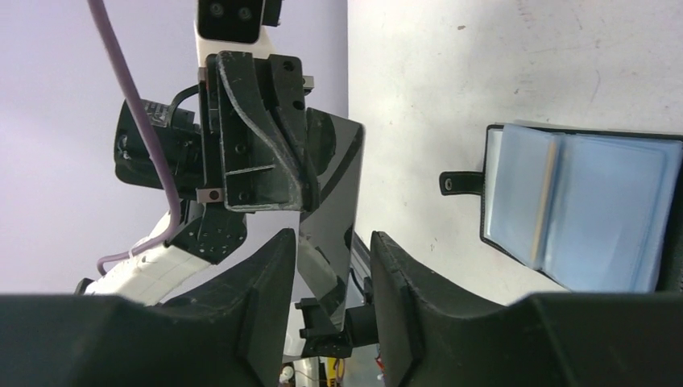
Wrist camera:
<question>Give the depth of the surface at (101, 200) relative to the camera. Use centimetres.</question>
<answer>Somewhere near 69.4 centimetres.</answer>
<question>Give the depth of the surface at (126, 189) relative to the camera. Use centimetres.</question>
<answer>Somewhere near 70.0 centimetres.</answer>
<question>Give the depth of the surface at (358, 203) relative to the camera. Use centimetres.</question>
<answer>Somewhere near 69.7 centimetres.</answer>
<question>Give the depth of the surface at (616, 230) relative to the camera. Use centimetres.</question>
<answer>Somewhere near 18.9 centimetres.</answer>
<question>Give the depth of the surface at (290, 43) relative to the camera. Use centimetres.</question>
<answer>Somewhere near 70.5 centimetres.</answer>
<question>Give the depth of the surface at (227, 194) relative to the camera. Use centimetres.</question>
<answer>Somewhere near 21.7 centimetres.</answer>
